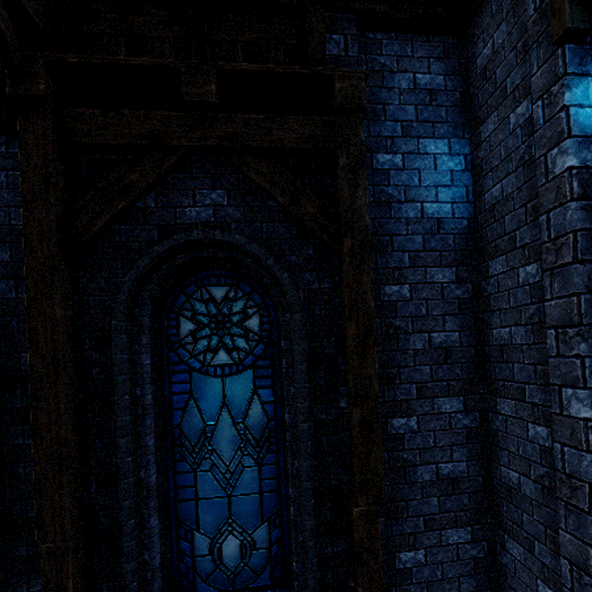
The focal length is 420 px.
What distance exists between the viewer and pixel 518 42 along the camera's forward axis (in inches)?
157

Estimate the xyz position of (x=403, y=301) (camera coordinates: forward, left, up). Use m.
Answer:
(4.70, -1.23, -0.08)

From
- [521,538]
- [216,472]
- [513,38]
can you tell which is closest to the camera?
[521,538]

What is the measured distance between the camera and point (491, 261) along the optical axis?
447 centimetres

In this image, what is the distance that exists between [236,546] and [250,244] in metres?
3.39

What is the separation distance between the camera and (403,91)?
16.5 ft

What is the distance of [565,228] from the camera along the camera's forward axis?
3.20 metres

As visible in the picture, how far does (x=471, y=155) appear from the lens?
4.94 meters

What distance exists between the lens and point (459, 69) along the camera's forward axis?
511 cm

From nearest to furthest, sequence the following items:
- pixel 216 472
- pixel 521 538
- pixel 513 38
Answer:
pixel 521 538, pixel 513 38, pixel 216 472

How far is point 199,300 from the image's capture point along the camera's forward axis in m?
5.00

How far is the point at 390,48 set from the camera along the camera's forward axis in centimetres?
509

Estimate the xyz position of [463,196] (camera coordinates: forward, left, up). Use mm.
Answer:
(4901, -1975, 1148)

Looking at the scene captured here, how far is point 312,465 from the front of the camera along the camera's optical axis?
4.24 meters

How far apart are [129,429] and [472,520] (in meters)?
3.85

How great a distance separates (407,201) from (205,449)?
3.64m

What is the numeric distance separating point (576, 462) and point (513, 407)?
3.37 ft

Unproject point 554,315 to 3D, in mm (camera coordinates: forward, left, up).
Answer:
(3298, -2158, -159)

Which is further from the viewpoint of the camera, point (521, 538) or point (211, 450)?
point (211, 450)

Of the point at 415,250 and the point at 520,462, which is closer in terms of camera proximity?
the point at 520,462

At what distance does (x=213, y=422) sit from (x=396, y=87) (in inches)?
172

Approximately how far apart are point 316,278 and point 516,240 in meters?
2.08

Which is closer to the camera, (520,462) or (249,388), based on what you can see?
(520,462)
